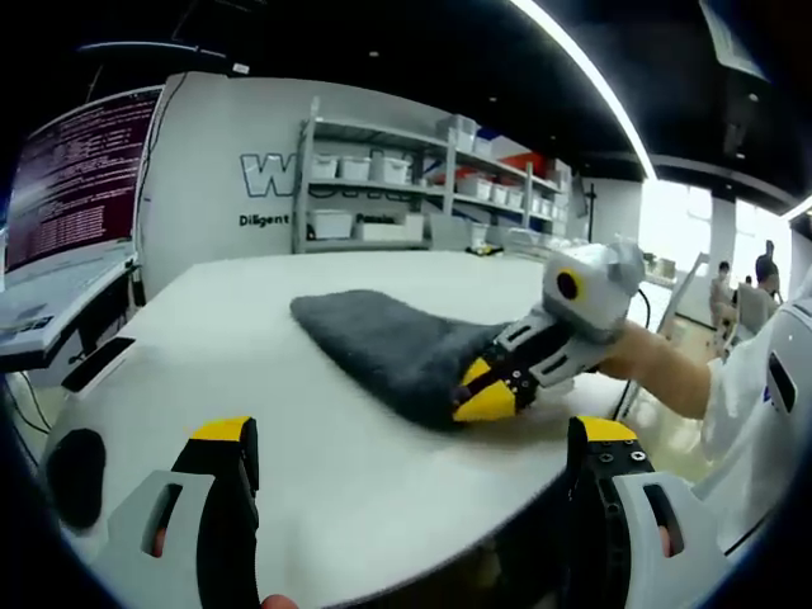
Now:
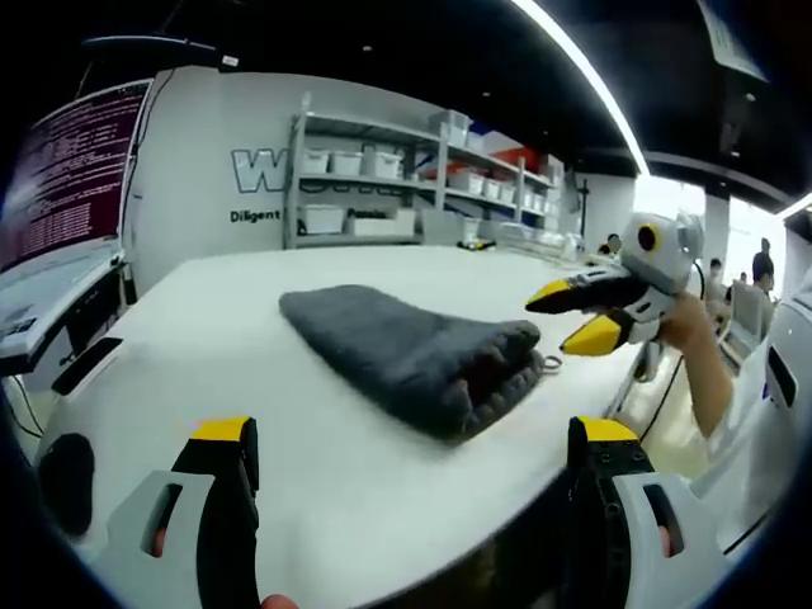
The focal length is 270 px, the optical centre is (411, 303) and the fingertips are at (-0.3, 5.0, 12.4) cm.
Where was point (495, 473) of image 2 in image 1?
[498, 472]
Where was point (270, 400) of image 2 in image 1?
[278, 401]
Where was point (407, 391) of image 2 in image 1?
[416, 393]
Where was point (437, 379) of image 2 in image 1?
[444, 382]
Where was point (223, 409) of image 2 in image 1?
[230, 410]
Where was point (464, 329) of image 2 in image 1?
[470, 332]
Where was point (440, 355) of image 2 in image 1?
[447, 358]
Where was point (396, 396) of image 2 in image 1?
[404, 397]
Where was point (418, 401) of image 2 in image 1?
[425, 402]
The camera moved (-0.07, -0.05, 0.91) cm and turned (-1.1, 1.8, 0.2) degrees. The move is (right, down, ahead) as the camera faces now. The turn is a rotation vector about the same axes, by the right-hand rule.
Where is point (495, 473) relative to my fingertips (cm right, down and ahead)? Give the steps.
Same point in image 1: (498, 472)
Lens distortion: large, but it mostly cancels out here
Corrected for the turn = (498, 472) rotated by (1.1, -1.8, -0.2) degrees = (488, 463)
Parallax in y = 463 - 473 = -10 px
Pixels from centre = 463 - 303 = 160 px
Depth = (focal length · move down - pixels from centre · move ahead) / parallax = (270 · (-0.05) - 160 · 0.91) / (-10) = (-13.5 - 145.6) / (-10) = -159.1 / (-10) = 15.9 cm
Right of the camera ≈ 6.0 cm
Down from the camera ≈ 12.2 cm
Offset = (right, down, depth) - fingertips = (6.0, 12.2, 15.9) - (-0.3, 5.0, 12.4) = (6.3, 7.2, 3.5) cm
Is that point where the fingertips would close? no
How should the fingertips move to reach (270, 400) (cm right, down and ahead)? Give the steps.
Same point in image 1: (278, 401)
Lens distortion: too large to triangulate
Depth by eye ≈ 20.8 cm
Right of the camera ≈ -12.7 cm
Down from the camera ≈ 8.7 cm
Offset = (right, down, depth) - fingertips = (-12.7, 8.7, 20.8) - (-0.3, 5.0, 12.4) = (-12.4, 3.7, 8.4) cm
Is that point where the fingertips would close? no
